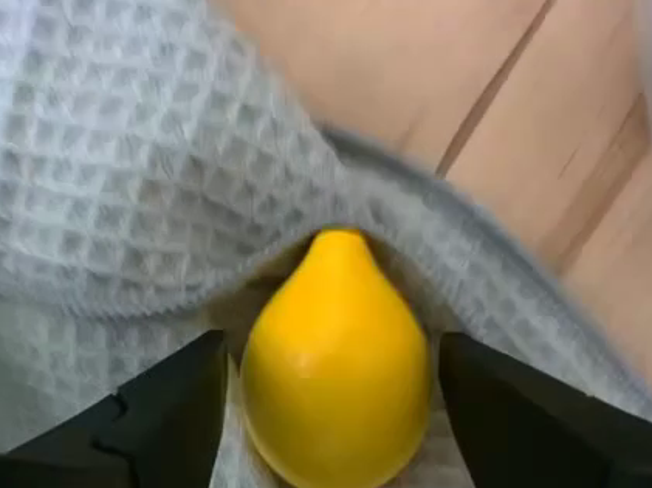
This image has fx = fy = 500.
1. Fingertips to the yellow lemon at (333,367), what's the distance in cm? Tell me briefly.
Roughly 0.7 cm.
